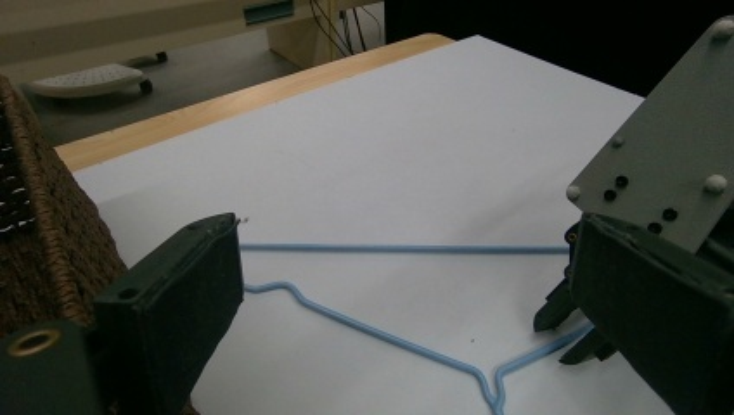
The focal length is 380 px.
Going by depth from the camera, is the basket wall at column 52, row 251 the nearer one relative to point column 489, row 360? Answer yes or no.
yes
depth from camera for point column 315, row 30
The camera's distance to point column 315, row 30 comes out to 163.8 centimeters.
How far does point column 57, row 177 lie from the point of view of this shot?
Looking through the camera, point column 57, row 177 is about 21.1 centimeters away.
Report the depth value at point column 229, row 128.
In this image, the depth of point column 229, row 128 is roughly 42.0 centimeters.
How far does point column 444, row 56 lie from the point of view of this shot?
Point column 444, row 56 appears at a camera distance of 58.0 centimeters.
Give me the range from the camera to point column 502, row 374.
Seen from the camera, point column 502, row 374 lies at a depth of 23.1 centimeters.
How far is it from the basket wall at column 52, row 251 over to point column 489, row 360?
From the basket wall at column 52, row 251 to point column 489, row 360 it is 23.3 centimeters.
